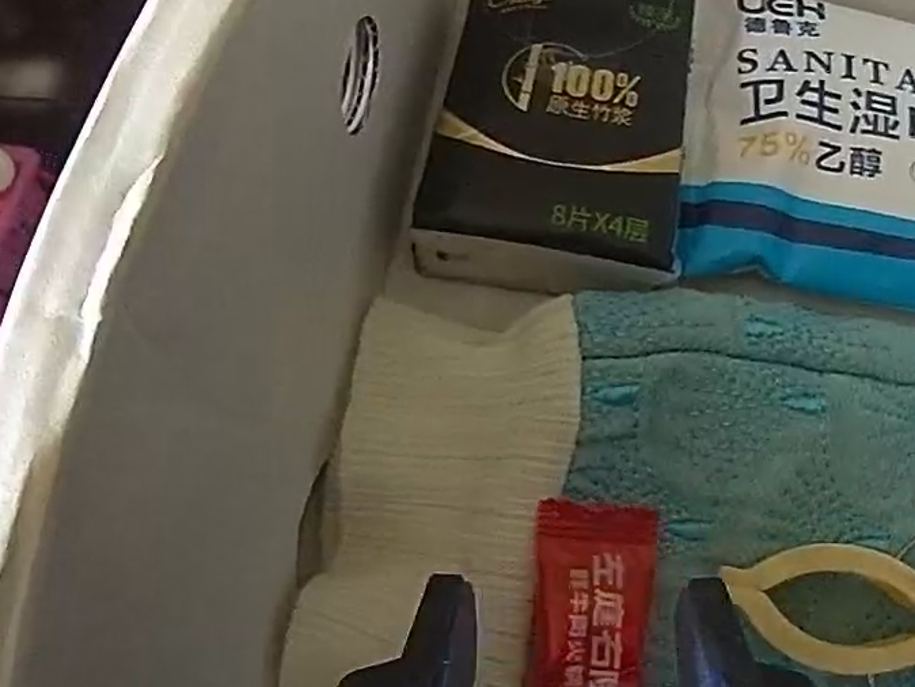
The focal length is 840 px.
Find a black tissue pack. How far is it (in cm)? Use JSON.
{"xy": [553, 128], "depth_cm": 16.4}
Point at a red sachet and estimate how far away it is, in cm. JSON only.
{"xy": [589, 630], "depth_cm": 14.8}
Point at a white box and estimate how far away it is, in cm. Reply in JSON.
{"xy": [268, 46], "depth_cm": 9.7}
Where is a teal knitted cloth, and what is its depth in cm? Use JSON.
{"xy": [865, 426], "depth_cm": 16.5}
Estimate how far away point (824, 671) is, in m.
0.145
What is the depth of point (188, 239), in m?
0.088
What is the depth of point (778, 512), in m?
0.160
